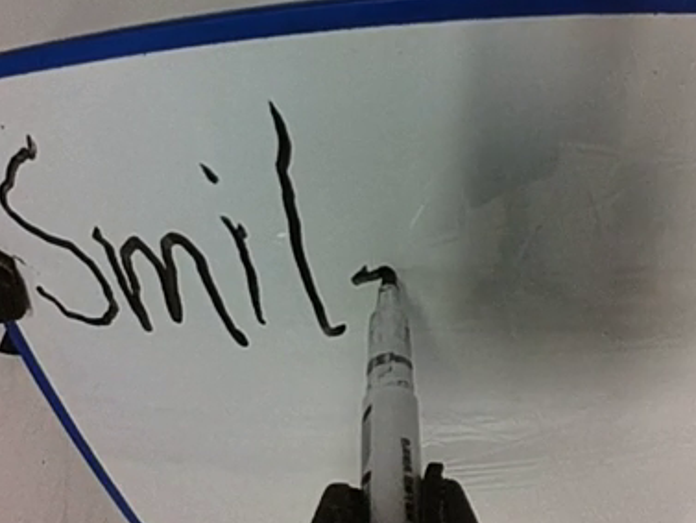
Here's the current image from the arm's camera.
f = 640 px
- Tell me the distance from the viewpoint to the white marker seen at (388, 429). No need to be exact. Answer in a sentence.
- The white marker seen at (388, 429) appears at a camera distance of 10 cm.
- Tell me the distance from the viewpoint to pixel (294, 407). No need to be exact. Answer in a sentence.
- Pixel (294, 407) appears at a camera distance of 17 cm.
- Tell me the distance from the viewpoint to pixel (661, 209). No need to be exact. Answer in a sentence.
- Pixel (661, 209) appears at a camera distance of 12 cm.
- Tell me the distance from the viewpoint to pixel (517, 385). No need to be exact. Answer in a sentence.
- Pixel (517, 385) appears at a camera distance of 15 cm.
